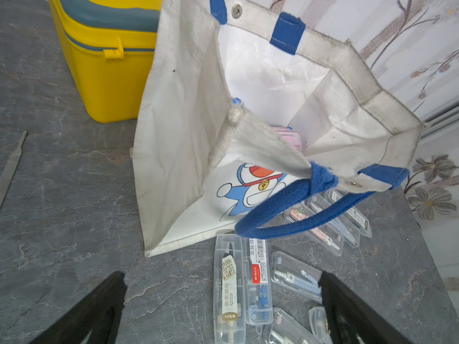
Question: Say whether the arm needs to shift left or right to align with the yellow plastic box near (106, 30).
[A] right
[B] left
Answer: [B] left

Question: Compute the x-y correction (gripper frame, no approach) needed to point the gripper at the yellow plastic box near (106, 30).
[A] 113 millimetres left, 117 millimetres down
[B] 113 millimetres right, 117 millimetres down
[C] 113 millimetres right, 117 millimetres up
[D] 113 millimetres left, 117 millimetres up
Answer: [D] 113 millimetres left, 117 millimetres up

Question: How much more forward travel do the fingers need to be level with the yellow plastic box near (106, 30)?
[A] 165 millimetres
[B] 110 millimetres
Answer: [A] 165 millimetres

